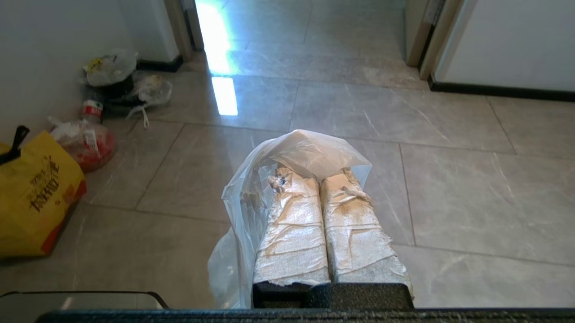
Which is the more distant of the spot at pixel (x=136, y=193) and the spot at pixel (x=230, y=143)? The spot at pixel (x=230, y=143)
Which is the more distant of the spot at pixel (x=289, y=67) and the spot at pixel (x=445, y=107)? The spot at pixel (x=289, y=67)
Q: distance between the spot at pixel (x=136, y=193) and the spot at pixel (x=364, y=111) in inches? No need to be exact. Roughly 35 inches
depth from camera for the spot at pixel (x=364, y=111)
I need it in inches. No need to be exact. Roughly 47 inches
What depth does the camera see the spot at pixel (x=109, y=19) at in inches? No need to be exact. Roughly 46 inches
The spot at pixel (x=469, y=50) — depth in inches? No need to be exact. Roughly 45 inches
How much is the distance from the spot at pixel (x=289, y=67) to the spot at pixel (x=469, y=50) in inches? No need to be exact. Roughly 31 inches
